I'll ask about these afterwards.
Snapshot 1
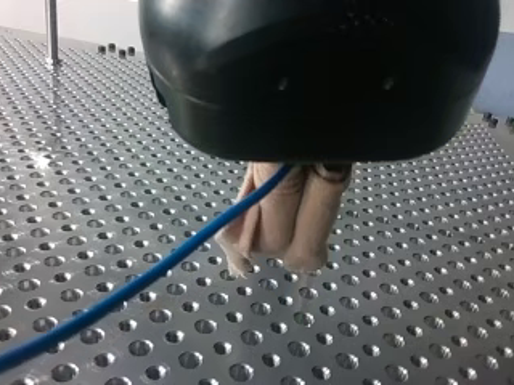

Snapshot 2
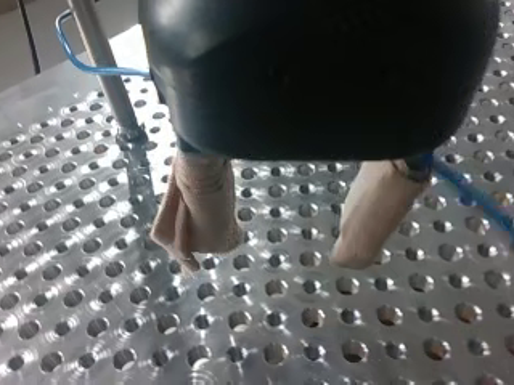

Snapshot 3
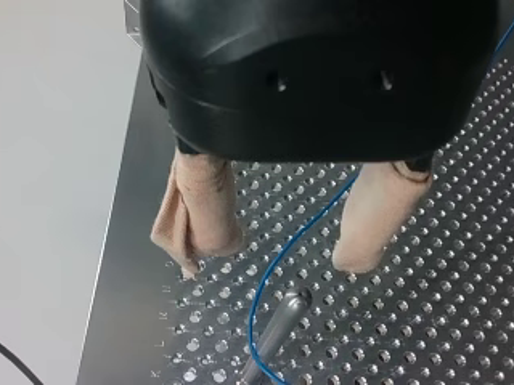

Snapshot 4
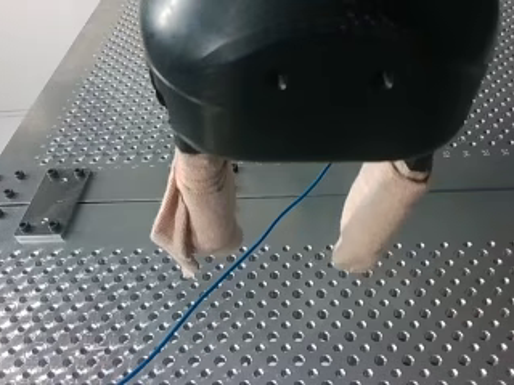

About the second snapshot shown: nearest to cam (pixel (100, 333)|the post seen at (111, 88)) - pixel (100, 333)
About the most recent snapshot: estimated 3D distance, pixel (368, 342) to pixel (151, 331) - 172 mm
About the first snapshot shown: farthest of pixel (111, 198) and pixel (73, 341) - pixel (111, 198)
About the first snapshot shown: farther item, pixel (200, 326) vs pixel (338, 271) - pixel (338, 271)
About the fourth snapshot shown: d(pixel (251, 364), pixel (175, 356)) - 60 mm
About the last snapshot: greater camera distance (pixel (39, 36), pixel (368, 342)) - pixel (39, 36)
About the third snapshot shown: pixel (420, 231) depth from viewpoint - 424 mm
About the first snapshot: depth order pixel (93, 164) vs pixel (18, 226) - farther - pixel (93, 164)
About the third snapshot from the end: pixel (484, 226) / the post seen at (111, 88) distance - 193 mm
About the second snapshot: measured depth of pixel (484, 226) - 204 mm
